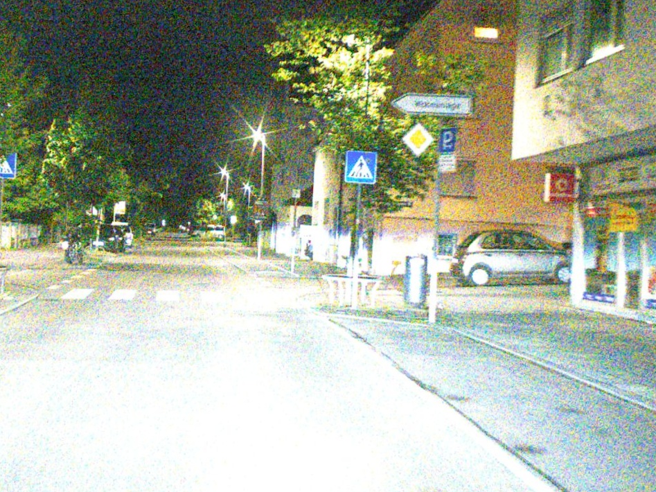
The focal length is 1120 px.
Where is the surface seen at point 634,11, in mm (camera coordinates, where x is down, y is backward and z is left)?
(-3648, -18462, -5004)

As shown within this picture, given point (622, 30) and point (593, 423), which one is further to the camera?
point (622, 30)

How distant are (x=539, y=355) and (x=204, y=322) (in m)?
6.08

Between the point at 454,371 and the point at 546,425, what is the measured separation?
3564mm

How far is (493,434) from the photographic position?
28.9 ft

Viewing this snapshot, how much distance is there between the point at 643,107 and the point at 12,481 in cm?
1378

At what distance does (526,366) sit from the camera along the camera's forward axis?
534 inches

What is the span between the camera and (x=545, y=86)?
74.6ft

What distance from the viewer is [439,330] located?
725 inches

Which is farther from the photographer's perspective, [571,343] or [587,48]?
[587,48]

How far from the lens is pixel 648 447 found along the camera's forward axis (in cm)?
847

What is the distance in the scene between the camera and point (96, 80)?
149 ft

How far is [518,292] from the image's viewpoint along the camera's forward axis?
93.5 ft

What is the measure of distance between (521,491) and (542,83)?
56.9ft

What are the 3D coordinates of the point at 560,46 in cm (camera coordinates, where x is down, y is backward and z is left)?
(-378, -2248, -462)

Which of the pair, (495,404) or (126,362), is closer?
(495,404)

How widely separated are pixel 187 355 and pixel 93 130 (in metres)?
33.6

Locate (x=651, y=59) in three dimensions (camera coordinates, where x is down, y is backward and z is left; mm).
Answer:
(-2797, -17763, -5071)

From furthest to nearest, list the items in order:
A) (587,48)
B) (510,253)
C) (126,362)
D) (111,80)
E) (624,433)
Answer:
(111,80) > (510,253) > (587,48) > (126,362) > (624,433)

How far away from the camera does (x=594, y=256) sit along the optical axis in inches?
966

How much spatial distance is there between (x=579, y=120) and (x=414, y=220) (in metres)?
18.6

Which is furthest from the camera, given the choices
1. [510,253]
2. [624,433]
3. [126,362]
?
[510,253]

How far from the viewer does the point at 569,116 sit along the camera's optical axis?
21.3m
